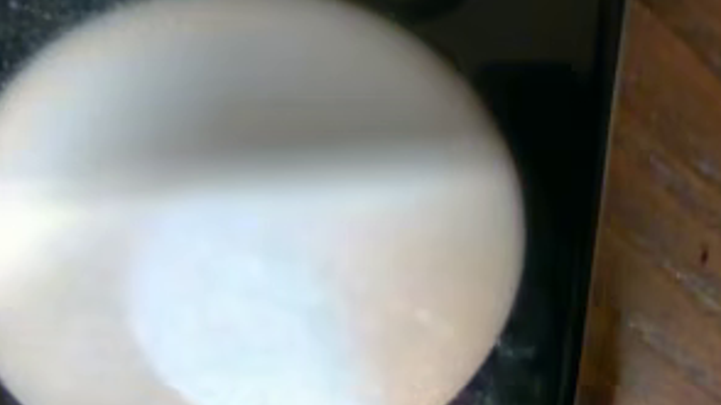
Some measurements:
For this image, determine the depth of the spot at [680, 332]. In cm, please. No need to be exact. Estimated at 10 centimetres.
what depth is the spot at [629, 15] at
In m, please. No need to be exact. 0.08 metres from the camera.
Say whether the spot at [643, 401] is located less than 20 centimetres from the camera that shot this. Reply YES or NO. YES
